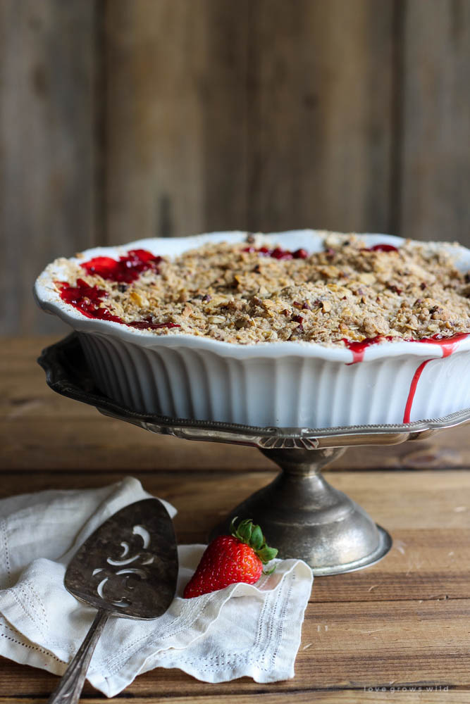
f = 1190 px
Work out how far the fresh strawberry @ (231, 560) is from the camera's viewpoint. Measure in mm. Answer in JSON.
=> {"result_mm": 531}
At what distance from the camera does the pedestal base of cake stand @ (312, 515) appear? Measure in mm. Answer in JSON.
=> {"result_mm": 593}
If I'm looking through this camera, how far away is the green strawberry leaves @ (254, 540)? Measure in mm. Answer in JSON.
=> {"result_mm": 548}
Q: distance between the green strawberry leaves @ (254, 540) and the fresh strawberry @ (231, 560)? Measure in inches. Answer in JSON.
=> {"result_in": 0.8}
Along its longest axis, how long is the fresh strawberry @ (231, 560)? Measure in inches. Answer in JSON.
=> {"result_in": 1.8}
